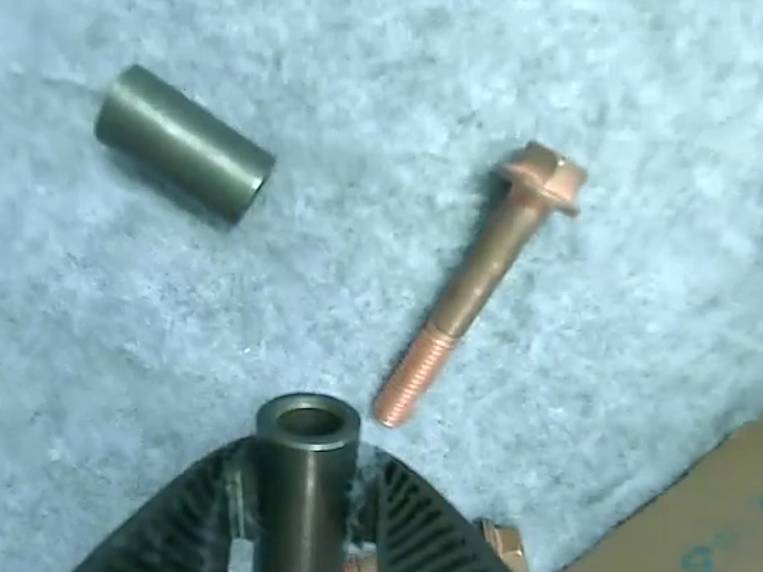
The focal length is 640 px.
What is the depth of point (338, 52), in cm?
13.8
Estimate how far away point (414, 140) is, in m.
0.144
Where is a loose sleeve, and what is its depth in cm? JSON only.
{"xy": [185, 146], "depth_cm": 13.1}
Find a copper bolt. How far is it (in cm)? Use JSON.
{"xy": [478, 280], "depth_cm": 14.6}
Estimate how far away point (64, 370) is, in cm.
16.6
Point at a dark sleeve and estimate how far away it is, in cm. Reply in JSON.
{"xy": [307, 497], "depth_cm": 11.0}
